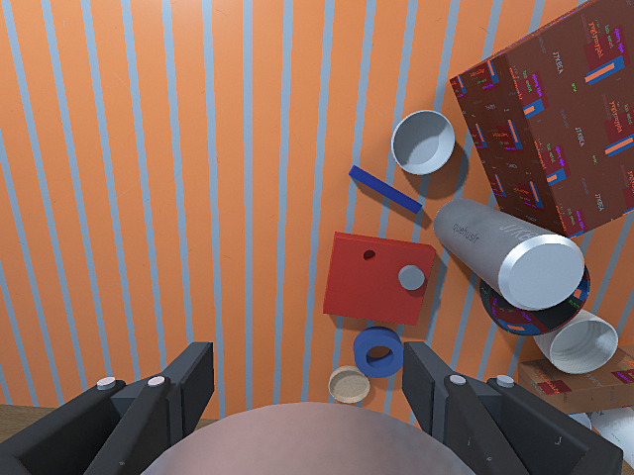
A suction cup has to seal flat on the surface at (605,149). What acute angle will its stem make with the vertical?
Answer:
0 degrees
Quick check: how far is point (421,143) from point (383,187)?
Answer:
5.5 cm
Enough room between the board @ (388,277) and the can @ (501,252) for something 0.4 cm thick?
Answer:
Yes
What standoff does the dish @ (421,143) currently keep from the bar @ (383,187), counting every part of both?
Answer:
2.0 cm
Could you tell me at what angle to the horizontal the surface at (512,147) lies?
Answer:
90 degrees
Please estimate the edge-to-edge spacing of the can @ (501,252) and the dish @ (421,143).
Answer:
4.0 cm
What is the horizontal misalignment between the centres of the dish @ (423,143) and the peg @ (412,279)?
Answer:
13.2 cm
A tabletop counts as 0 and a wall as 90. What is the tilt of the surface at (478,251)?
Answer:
90 degrees
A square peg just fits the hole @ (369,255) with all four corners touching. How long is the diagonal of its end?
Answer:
1.3 cm
